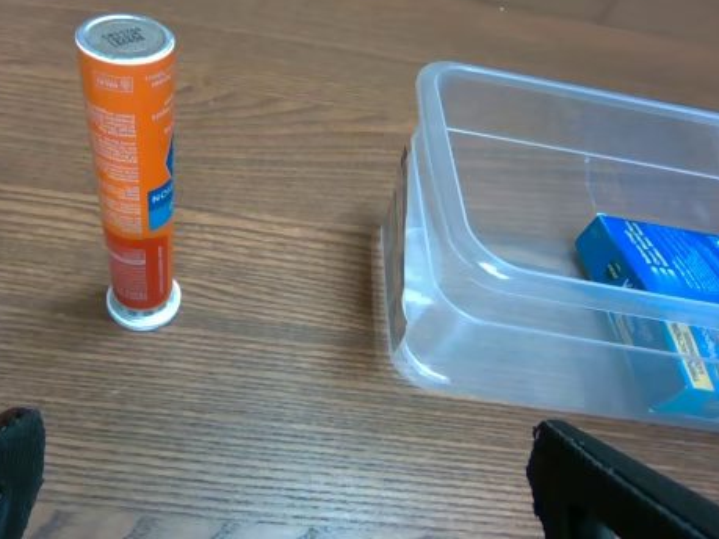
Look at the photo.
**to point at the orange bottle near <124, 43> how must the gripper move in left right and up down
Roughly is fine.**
0.04 metres left, 0.06 metres up

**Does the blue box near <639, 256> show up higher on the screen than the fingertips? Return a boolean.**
True

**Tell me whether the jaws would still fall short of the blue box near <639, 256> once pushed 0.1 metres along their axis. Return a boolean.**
True

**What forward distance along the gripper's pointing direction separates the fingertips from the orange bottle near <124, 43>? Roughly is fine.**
About 0.08 metres

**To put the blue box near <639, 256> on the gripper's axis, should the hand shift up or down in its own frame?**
Down

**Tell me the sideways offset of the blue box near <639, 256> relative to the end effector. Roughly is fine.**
0.18 metres right

